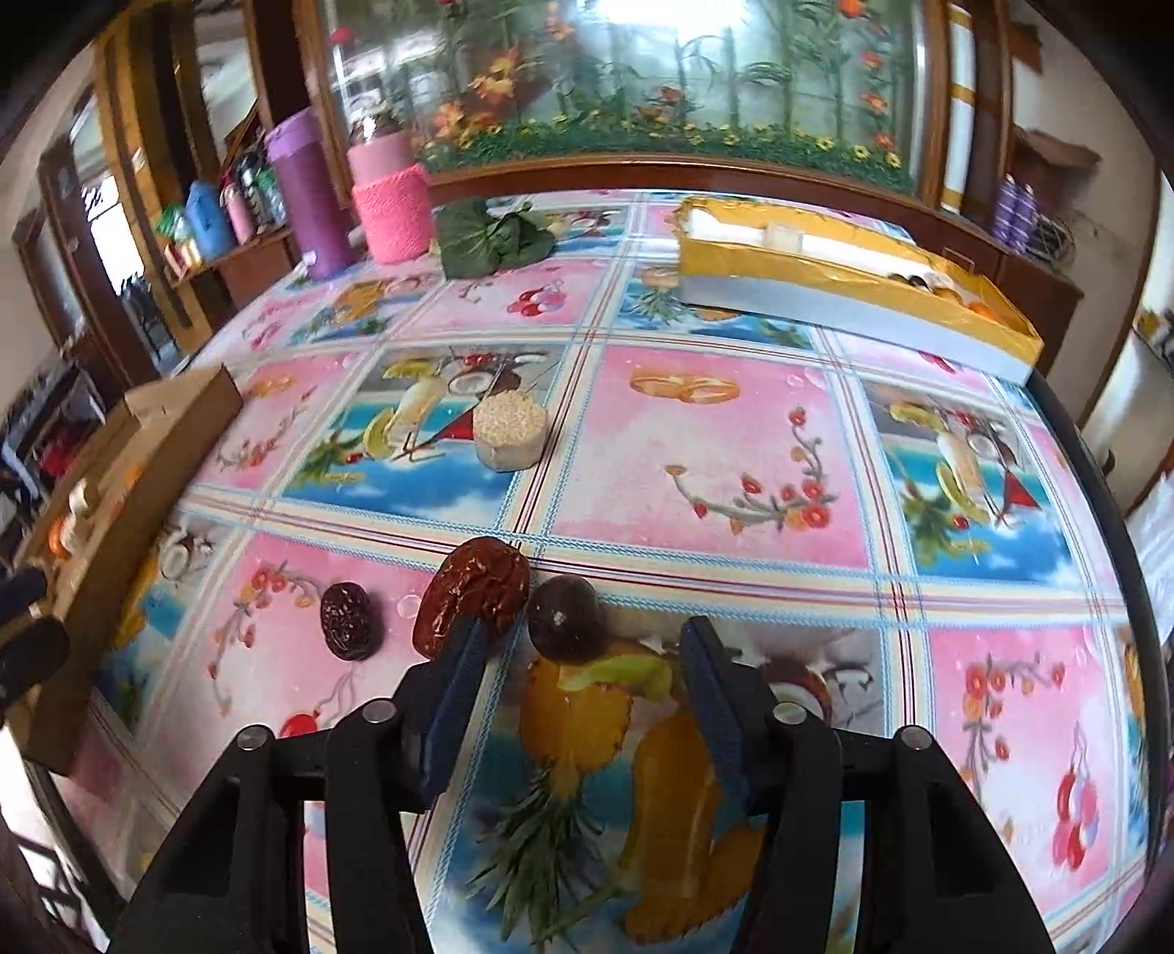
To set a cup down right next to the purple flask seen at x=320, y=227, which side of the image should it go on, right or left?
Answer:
left
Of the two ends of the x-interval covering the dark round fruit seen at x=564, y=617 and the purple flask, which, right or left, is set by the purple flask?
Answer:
left
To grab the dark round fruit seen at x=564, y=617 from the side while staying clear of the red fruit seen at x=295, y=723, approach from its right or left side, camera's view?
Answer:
right
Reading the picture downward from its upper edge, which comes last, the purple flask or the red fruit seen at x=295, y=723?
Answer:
the red fruit
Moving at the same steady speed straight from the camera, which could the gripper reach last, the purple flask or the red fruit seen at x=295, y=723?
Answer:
the purple flask
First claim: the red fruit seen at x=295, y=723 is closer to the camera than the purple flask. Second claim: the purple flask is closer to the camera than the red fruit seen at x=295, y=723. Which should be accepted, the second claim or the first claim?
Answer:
the first claim
